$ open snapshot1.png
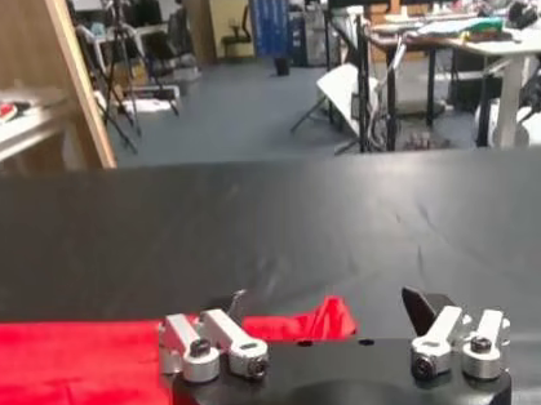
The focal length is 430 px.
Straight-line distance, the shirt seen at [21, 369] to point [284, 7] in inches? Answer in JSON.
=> {"result_in": 303.9}
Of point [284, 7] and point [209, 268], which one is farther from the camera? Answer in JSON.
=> {"result": "point [284, 7]"}
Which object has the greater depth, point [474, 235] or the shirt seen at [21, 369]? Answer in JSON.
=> {"result": "point [474, 235]"}
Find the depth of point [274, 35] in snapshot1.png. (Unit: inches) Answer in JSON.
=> {"result_in": 288.7}
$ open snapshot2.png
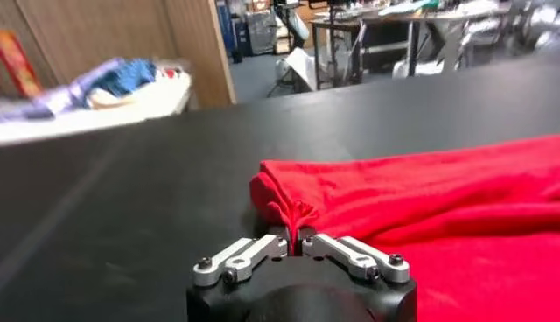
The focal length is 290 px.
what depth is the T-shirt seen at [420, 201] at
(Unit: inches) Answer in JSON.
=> {"result_in": 9.1}
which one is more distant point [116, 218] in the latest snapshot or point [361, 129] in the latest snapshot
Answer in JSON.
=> {"result": "point [361, 129] in the latest snapshot"}
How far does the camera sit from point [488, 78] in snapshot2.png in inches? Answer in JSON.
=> {"result_in": 20.7}
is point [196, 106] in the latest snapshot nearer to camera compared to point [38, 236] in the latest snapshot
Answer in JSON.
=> {"result": false}
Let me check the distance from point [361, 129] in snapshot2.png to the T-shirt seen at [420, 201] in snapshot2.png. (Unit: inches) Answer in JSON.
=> {"result_in": 7.5}
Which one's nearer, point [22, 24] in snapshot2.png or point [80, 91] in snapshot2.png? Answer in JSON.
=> {"result": "point [80, 91] in snapshot2.png"}
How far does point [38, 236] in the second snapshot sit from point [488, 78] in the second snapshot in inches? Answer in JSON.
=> {"result_in": 27.9}
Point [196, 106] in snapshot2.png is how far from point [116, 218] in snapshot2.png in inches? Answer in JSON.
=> {"result_in": 35.0}
